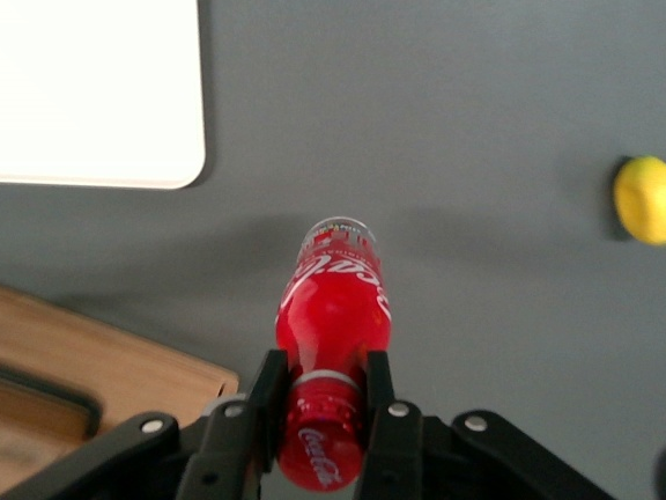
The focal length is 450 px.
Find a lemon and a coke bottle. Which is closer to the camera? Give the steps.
Lemon: pixel (650, 190), depth ≈ 39.1 cm
Coke bottle: pixel (334, 317), depth ≈ 16.7 cm
Compare the depths: 16.7 < 39.1
Closer: coke bottle
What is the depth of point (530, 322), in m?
0.482
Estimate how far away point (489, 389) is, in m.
0.509
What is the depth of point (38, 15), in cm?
36.2
